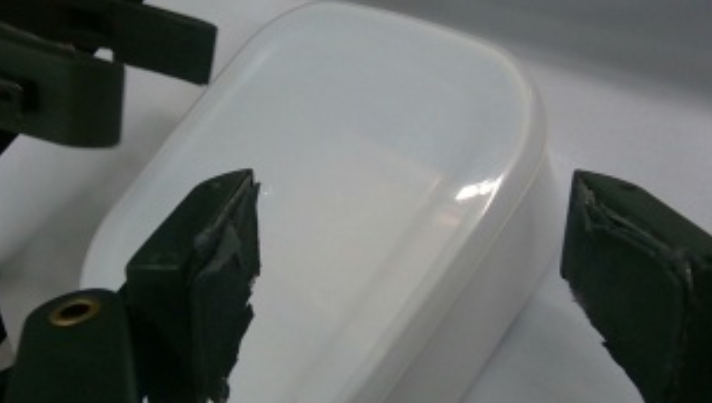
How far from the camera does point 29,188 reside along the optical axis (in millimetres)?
341

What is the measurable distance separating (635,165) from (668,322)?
110 mm

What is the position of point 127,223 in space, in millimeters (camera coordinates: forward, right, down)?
(163, -72, 7)

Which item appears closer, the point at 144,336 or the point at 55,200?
the point at 144,336

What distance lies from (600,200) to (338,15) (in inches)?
4.11

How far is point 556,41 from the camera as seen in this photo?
0.191m

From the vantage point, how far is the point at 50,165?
340 millimetres

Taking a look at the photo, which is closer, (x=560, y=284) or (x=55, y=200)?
(x=560, y=284)

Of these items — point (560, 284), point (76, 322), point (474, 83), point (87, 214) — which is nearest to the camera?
point (76, 322)

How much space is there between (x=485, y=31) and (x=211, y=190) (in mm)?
159

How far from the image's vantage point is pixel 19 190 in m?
0.346

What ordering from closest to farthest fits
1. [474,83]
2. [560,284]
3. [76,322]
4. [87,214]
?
1. [76,322]
2. [474,83]
3. [560,284]
4. [87,214]

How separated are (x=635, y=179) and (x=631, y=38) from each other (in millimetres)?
57

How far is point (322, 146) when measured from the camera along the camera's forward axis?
0.140 m

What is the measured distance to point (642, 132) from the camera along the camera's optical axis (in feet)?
0.529

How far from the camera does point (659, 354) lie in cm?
6.5

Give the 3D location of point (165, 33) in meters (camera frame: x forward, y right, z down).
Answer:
(0.188, -0.071, -0.062)

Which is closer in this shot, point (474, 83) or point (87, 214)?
point (474, 83)

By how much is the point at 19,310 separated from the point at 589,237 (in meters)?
0.302

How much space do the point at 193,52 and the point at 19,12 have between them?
5.8 centimetres

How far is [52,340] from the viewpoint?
0.212ft

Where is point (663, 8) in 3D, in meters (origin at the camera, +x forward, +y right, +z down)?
(0.175, 0.110, -0.069)

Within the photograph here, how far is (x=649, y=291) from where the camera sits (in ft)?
0.220
